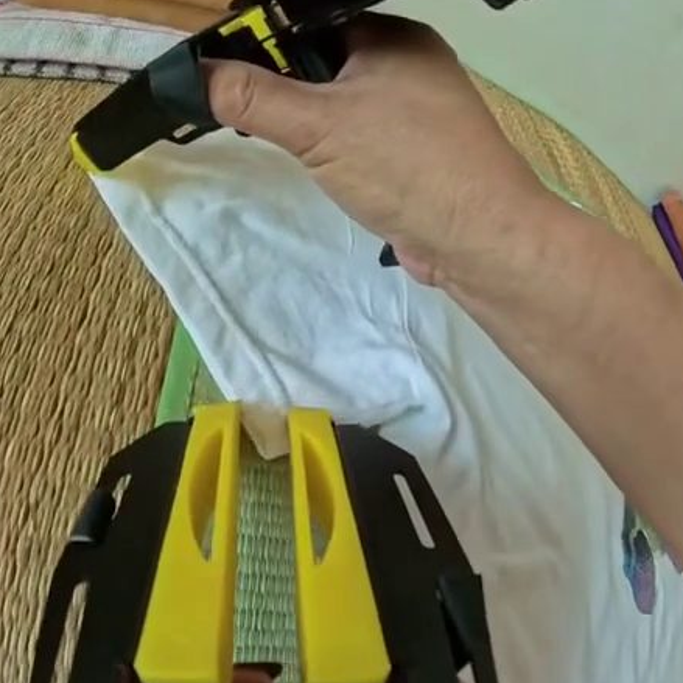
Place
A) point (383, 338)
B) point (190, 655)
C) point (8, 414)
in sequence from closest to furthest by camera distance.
point (190, 655) → point (8, 414) → point (383, 338)

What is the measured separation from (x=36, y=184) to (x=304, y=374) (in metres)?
0.212

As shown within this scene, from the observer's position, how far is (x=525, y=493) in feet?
0.931

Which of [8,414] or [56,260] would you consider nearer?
[8,414]

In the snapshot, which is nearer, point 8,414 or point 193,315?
point 8,414

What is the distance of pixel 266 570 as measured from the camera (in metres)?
0.180

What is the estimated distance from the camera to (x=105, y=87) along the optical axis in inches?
12.29

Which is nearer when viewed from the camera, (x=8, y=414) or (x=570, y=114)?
(x=8, y=414)

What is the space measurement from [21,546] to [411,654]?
0.551 ft

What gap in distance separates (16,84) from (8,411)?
0.299 metres

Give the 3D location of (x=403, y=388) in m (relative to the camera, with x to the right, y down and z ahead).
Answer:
(0.038, 0.027, 0.264)

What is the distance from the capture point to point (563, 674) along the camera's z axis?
0.225 meters

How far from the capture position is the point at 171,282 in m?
0.235

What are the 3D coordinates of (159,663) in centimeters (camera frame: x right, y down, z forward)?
(-2.6, 4.8, 5.0)

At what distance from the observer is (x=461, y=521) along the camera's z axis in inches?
9.62

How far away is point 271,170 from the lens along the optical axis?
326 millimetres

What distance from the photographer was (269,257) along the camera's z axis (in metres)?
0.275

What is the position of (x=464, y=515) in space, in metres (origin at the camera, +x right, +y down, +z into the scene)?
(0.078, 0.102, 0.248)

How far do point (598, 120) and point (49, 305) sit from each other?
110.2cm

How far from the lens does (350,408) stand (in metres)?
0.236

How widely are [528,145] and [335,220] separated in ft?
1.794

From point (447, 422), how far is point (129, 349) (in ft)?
0.632

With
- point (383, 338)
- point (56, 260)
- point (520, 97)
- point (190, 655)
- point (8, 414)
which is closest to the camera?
point (190, 655)
